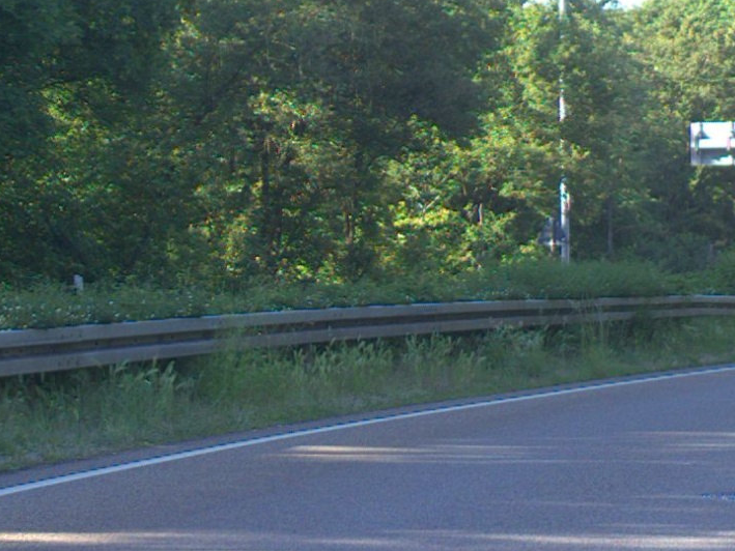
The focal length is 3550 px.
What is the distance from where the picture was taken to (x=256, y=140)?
2481 inches

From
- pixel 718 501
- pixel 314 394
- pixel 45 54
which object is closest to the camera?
pixel 718 501

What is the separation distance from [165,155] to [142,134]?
2.24 ft

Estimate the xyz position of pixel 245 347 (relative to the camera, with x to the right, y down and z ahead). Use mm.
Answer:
(-985, 575, 28620)

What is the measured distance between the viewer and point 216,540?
56.1ft

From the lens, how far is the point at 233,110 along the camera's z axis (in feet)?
206

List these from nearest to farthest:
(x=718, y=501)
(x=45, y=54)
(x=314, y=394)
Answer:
(x=718, y=501), (x=314, y=394), (x=45, y=54)

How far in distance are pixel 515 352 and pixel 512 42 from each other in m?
35.0

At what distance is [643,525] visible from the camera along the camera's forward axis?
19126mm

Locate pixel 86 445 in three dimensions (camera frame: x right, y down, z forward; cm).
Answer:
(-178, 108, 2257)

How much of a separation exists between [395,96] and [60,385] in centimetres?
4664

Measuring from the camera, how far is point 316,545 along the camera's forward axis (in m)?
17.1

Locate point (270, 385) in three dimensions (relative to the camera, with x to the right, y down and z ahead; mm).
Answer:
(-775, 877, 28289)

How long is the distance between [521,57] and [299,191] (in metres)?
7.81

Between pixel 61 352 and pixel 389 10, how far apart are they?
46428 millimetres

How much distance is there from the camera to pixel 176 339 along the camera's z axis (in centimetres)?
2734

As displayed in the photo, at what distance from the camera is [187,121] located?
62.9m

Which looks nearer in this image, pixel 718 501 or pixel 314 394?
pixel 718 501

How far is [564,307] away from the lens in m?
41.7

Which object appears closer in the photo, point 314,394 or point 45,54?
point 314,394

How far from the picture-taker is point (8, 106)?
160 feet

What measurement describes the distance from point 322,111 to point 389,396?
123 feet
